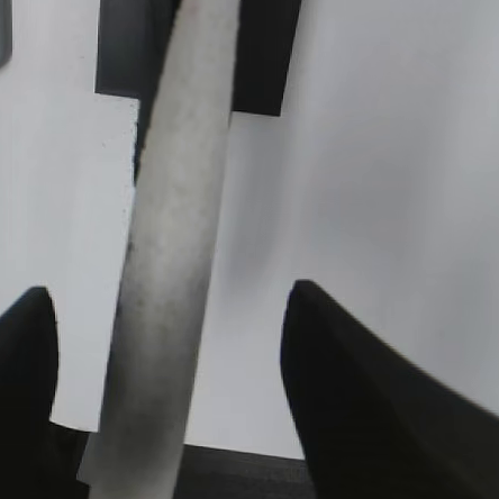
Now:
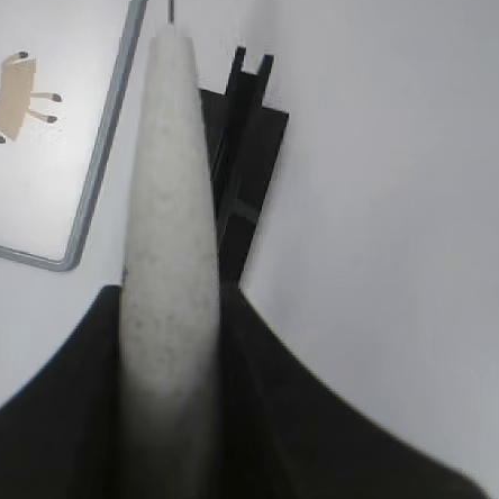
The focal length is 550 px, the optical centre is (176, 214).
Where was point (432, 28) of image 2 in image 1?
out of view
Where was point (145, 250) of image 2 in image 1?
moved
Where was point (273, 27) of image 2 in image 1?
out of view
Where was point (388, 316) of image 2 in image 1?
out of view
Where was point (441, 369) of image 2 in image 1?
out of view
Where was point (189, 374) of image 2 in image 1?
moved
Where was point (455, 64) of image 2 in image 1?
out of view
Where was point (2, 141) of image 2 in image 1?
out of view
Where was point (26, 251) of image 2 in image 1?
out of view
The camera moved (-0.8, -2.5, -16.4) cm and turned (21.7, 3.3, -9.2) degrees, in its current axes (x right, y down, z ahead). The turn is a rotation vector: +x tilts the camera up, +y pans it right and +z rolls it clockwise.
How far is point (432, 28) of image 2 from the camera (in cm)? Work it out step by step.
Match in image 1: out of view, so can't triangulate
Depth by eye: about 38.9 cm
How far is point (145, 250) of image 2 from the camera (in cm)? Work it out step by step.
Match in image 1: it moved, so can't triangulate
Depth by eye: about 9.1 cm
